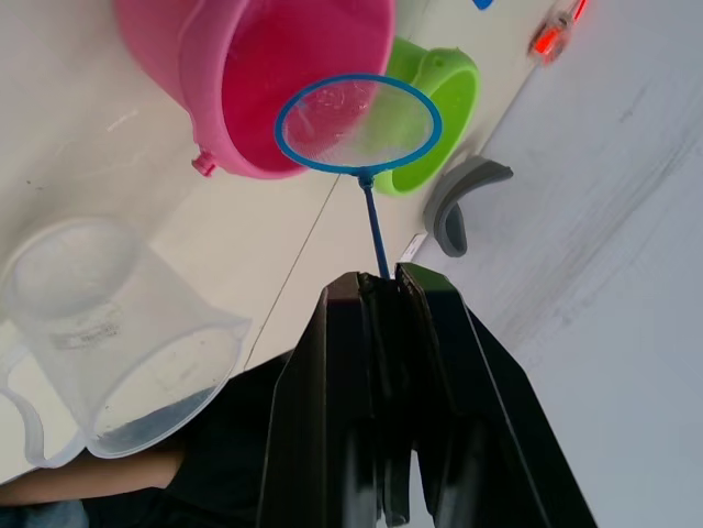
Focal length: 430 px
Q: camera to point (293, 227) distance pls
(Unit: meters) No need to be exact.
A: 0.41 meters
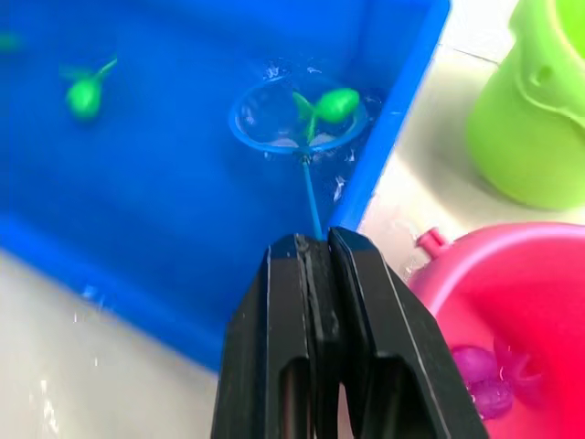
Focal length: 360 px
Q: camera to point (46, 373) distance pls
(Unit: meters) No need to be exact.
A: 0.17 meters
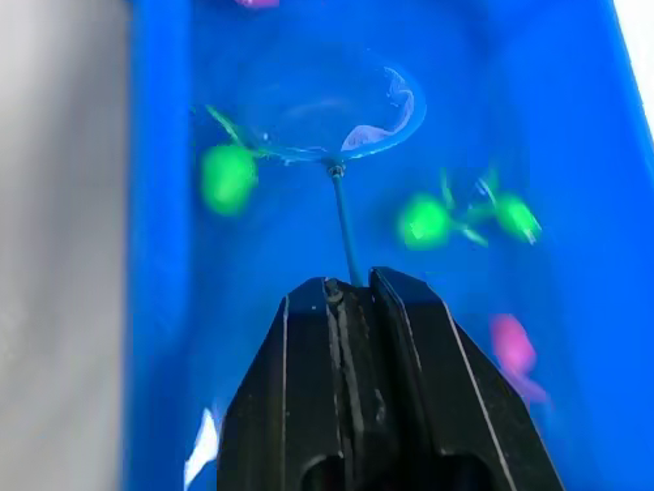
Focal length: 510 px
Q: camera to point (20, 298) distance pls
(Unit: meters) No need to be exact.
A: 0.14 meters
